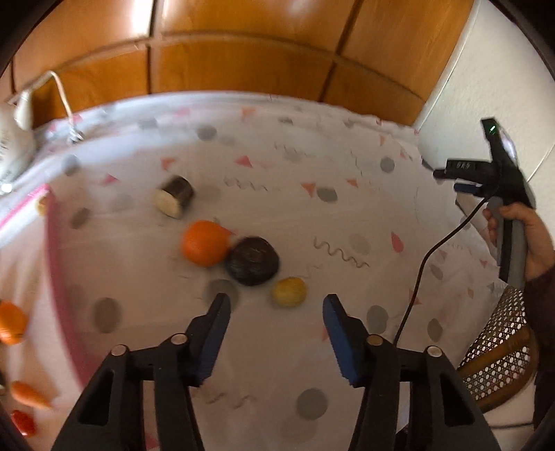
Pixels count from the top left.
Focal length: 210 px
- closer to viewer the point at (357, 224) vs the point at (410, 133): the point at (357, 224)
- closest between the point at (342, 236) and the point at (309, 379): the point at (309, 379)
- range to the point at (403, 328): 185 millimetres
